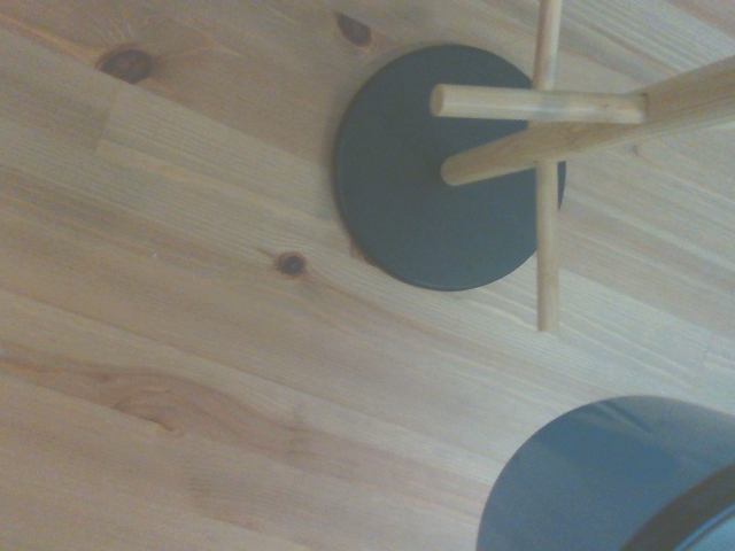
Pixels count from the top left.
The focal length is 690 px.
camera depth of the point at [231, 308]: 43.9 centimeters
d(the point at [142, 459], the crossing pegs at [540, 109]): 32.8 centimeters
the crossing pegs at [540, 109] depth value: 22.8 centimeters
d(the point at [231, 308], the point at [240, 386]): 5.0 centimeters
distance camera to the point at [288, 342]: 44.7 centimeters
